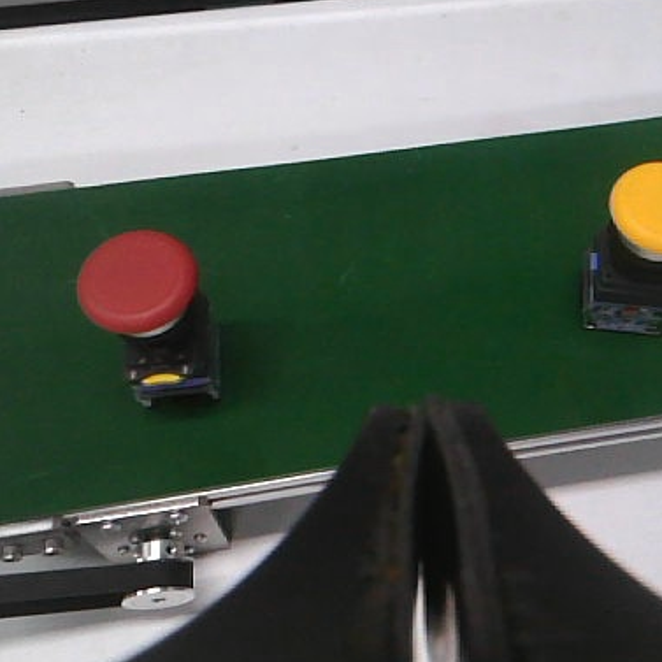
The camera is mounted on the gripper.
In this image, is the red button narrower than 2 cm? -> No
When you look at this photo, can you tell me which of the two, the red button or the green conveyor belt, is positioned farther away from the camera that took it? Reply in plain English. -> The green conveyor belt is further away.
Estimate the real-world distance between the green conveyor belt @ (392,276) and the red button @ (139,281). (Unit: centimetres) No need to be exact. Reply in plain English. -> Estimated: 12 cm.
